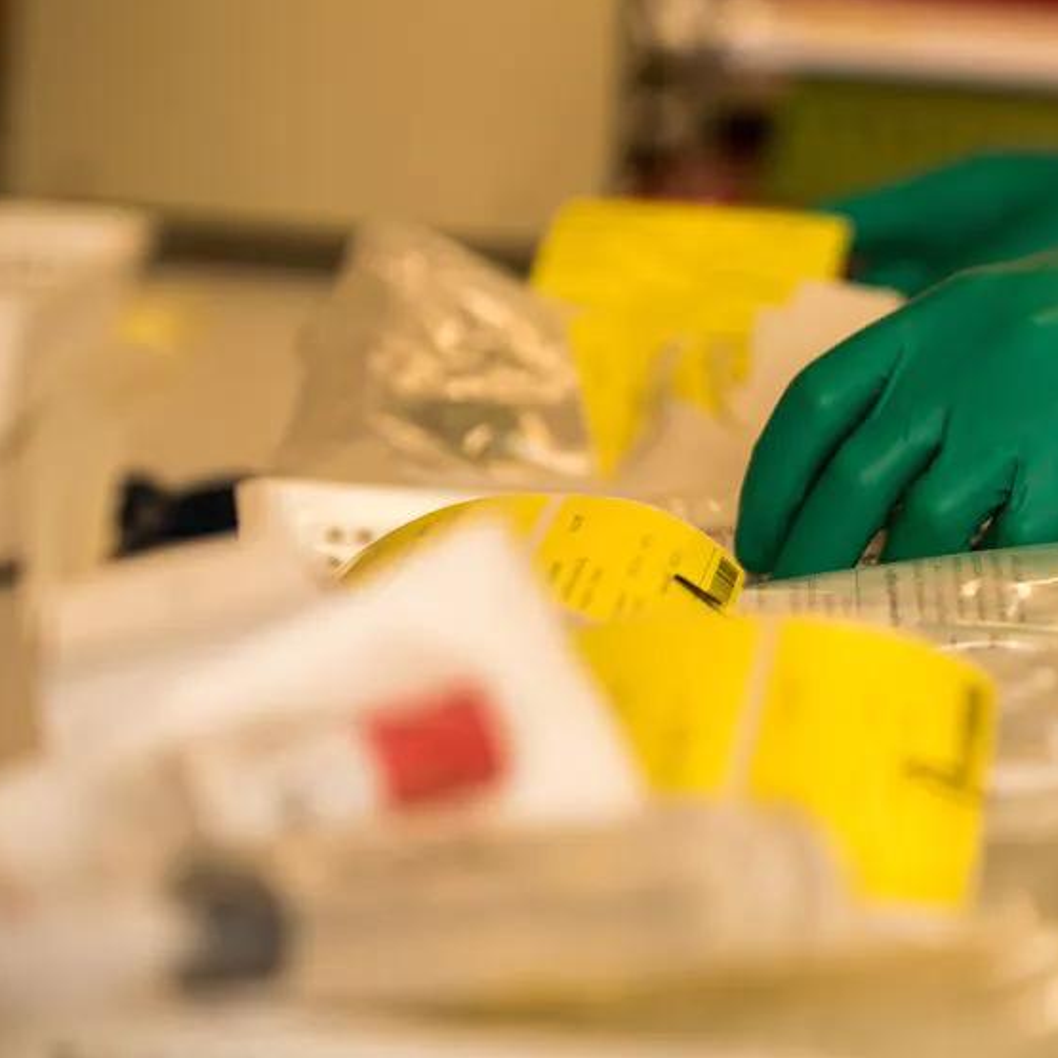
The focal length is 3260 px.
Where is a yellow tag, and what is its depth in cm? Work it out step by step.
Location: (814, 734)
Opposite edges: (576, 635), (984, 803)
Span in pixels = sqrt((984 - 576)^2 + (803 - 635)^2) = 441 px
True span: about 9.3 cm
Depth = focal length * true span / span in pixels = 3260 * 9.3 / 441 = 68.7 cm
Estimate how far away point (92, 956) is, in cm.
61.8
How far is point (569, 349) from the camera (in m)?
0.95
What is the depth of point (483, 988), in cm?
63.4
